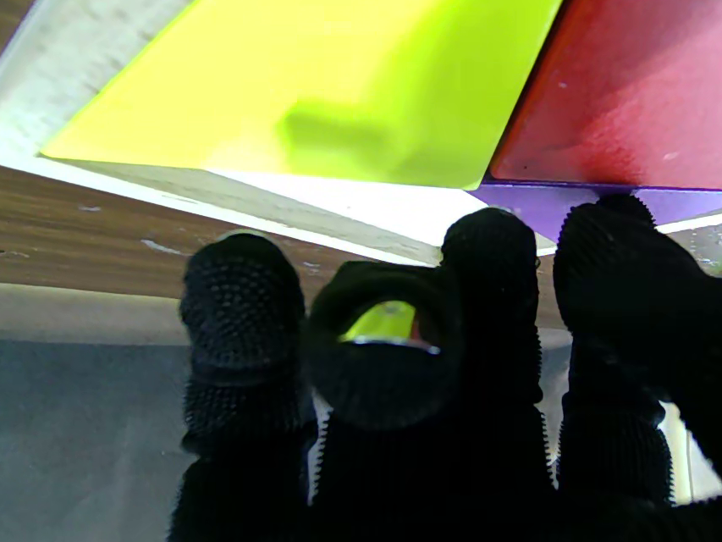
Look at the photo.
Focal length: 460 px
<question>Are the camera and the spot at <614, 284> more than 10 centimetres apart? Reply YES or NO.</question>
<answer>NO</answer>
<question>Distance of the spot at <204, 226> from the lens, in centimeters? Answer in a sentence.</question>
<answer>It's roughly 19.0 centimetres from the lens.</answer>
<question>Are the camera and the spot at <168, 163> less than 5.2 centimetres apart? Reply YES or NO.</question>
<answer>NO</answer>
<question>distance from camera to the spot at <538, 210>, in centimeters? Tell me briefly.</question>
<answer>Somewhere near 12.0 centimetres.</answer>
